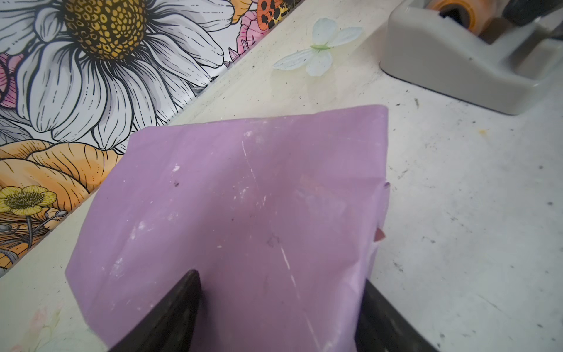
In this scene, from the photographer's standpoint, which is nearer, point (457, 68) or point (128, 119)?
point (457, 68)

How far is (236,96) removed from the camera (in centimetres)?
28.5

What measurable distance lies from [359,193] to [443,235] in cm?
9.9

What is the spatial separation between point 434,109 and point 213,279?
206 millimetres

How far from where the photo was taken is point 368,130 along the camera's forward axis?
89 mm

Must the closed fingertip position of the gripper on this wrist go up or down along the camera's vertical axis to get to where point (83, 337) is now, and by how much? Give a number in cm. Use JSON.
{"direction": "down", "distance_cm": 10.7}

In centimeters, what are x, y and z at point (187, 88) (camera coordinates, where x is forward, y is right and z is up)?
(34.7, -15.3, 13.3)

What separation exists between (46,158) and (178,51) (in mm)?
243

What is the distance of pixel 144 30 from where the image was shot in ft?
0.898

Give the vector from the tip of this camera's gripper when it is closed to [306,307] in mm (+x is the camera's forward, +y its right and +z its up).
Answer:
(-26, 12, 7)

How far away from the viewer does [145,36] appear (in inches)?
10.95

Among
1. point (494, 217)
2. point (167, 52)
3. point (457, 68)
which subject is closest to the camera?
point (494, 217)

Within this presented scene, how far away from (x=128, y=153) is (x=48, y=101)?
200 millimetres

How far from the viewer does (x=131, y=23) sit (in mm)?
263

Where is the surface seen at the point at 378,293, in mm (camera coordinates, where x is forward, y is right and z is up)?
(76, 40, -44)

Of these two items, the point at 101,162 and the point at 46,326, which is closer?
the point at 46,326

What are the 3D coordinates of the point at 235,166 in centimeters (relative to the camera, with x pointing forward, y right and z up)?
(12.0, -2.4, 0.2)

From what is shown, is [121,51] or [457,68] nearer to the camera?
[457,68]

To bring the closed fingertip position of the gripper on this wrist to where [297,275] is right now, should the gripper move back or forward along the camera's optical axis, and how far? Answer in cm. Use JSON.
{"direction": "back", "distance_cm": 1.9}

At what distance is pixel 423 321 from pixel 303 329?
98 mm

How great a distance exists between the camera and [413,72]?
18.0 cm

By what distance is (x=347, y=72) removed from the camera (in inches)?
8.91

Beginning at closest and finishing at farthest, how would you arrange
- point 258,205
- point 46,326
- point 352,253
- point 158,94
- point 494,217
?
point 352,253, point 258,205, point 494,217, point 46,326, point 158,94

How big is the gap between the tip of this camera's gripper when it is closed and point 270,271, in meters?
0.017

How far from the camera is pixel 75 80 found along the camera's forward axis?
26.1cm

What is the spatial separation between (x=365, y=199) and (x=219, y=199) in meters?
0.077

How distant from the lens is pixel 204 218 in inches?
4.41
